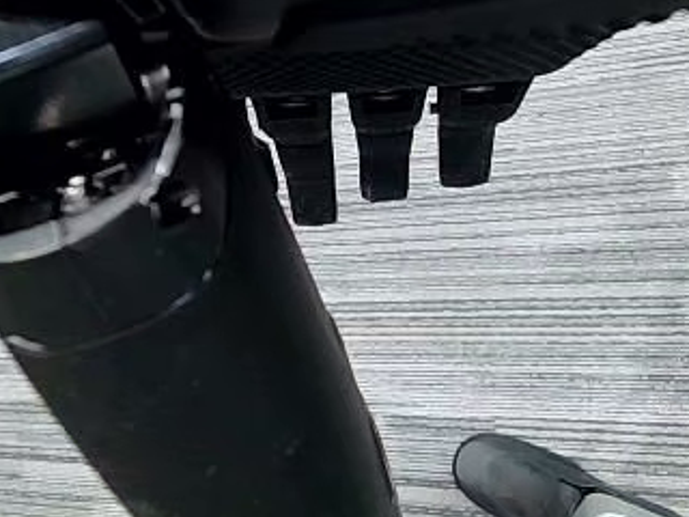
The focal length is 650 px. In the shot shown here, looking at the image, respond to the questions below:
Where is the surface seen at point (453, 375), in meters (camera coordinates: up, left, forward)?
(-0.110, -0.102, 0.632)

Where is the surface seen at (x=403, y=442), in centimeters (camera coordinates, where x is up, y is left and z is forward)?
(-17.3, -5.5, 63.0)

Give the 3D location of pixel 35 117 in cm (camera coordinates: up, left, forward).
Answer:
(1.4, 3.1, 6.4)

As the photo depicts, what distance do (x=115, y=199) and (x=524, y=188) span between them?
2.048ft

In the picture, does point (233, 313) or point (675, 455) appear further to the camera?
point (675, 455)

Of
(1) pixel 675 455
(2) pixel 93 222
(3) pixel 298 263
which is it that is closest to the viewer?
(2) pixel 93 222

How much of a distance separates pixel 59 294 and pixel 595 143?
0.651 m

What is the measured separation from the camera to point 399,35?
2.72 inches

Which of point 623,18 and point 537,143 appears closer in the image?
point 623,18

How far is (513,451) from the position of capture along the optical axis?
59.3cm

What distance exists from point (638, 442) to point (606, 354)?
3.07 inches

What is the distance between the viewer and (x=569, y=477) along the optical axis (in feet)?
1.877

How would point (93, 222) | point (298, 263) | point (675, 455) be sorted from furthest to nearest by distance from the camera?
point (675, 455) → point (298, 263) → point (93, 222)

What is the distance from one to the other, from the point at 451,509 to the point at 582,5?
610 mm

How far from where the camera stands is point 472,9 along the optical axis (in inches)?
2.51

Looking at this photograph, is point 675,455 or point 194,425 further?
point 675,455

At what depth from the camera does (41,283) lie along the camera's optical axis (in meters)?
0.063

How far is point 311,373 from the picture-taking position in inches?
3.37

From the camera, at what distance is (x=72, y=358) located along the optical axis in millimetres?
69

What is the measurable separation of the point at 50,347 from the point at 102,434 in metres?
0.014

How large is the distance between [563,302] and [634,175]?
137 mm

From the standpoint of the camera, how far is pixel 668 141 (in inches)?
24.79

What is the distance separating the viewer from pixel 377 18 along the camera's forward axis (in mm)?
64
